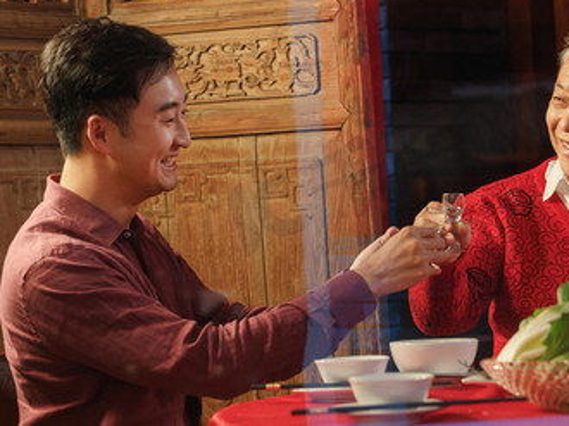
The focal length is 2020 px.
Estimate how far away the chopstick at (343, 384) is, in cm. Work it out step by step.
Edge pixels: (252, 387), (460, 381)
Physical size: about 27.8 cm
Size in the image = sqrt((460 - 252)^2 + (387 - 381)^2) = 208 px
Distance from the camera = focal length * physical size / size in the image = 2020 * 27.8 / 208 = 270.0 cm
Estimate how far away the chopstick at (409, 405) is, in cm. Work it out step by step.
Edge pixels: (291, 411), (522, 399)
Physical size: about 28.6 cm
Size in the image = sqrt((522 - 291)^2 + (411 - 399)^2) = 231 px
Distance from the camera = focal length * physical size / size in the image = 2020 * 28.6 / 231 = 250.1 cm
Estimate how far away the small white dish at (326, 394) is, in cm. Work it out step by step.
Edge pixels: (292, 392), (352, 390)
Physical size: about 7.9 cm
Size in the image = sqrt((352 - 292)^2 + (392 - 390)^2) = 60 px
Distance from the camera = focal length * physical size / size in the image = 2020 * 7.9 / 60 = 266.0 cm
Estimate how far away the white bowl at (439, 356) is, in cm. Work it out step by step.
Edge pixels: (390, 356), (476, 356)
Physical size: about 11.5 cm
Size in the image = 476 - 390 = 86 px
Distance from the camera = focal length * physical size / size in the image = 2020 * 11.5 / 86 = 270.1 cm
